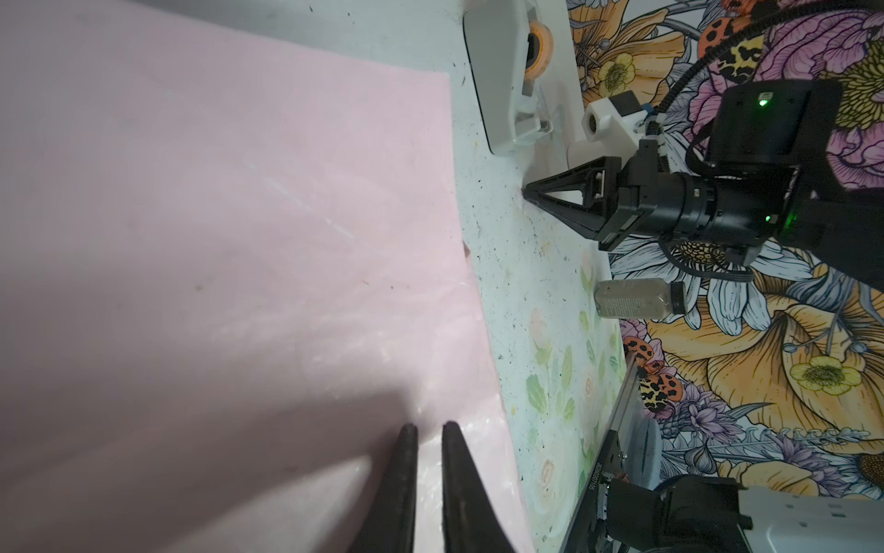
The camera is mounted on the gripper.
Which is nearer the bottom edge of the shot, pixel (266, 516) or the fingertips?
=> pixel (266, 516)
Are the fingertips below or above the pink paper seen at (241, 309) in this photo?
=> below
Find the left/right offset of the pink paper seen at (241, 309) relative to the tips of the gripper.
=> 3.7cm left
